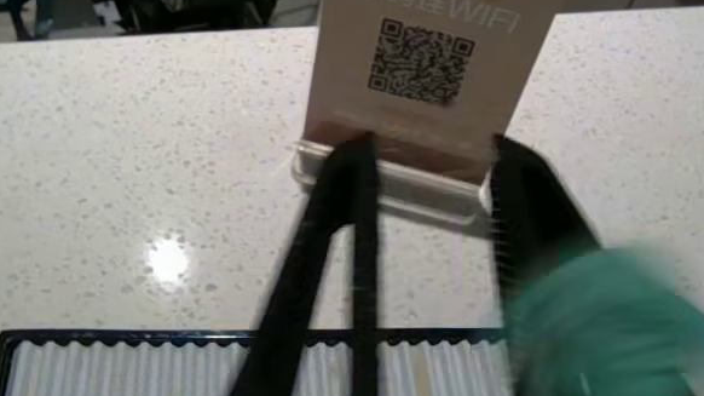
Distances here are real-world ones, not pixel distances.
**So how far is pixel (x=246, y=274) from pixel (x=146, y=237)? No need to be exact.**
5 centimeters.

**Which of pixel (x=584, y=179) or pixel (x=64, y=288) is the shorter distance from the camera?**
Pixel (x=64, y=288).

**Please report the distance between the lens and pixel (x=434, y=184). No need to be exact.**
42 centimeters.

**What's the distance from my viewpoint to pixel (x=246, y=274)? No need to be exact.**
38 centimeters.

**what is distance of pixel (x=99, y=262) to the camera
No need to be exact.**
37 centimeters.

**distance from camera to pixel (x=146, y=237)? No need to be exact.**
38 centimeters.

